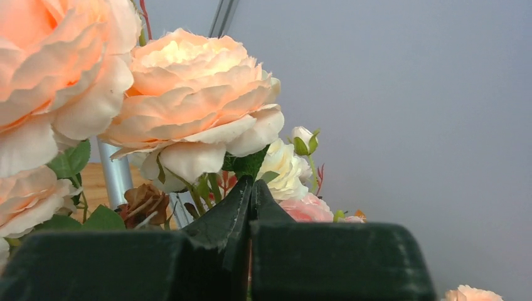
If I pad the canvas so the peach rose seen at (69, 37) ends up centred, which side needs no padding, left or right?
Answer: right
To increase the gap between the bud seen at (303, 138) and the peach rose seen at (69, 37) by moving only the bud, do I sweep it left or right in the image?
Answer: right
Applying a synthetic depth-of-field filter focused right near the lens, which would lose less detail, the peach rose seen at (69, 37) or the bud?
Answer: the peach rose
